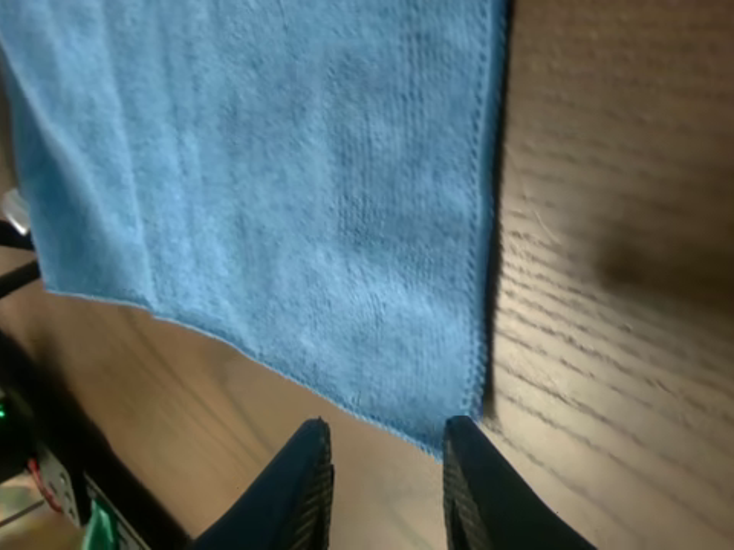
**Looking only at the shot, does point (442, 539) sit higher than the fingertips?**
no

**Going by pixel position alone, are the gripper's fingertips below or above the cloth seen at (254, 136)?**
below

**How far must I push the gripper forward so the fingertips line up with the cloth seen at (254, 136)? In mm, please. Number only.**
93

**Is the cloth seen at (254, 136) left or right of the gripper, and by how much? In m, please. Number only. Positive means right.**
-0.041

